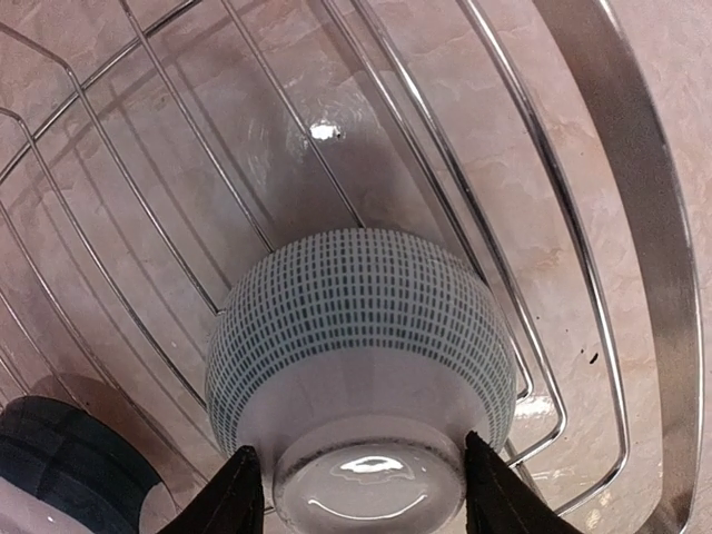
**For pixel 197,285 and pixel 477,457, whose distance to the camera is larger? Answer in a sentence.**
The farther one is pixel 197,285.

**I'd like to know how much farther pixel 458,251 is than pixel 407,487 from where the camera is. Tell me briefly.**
Close to 2.9 inches.

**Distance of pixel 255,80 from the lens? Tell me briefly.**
Somewhere near 5.3 inches.

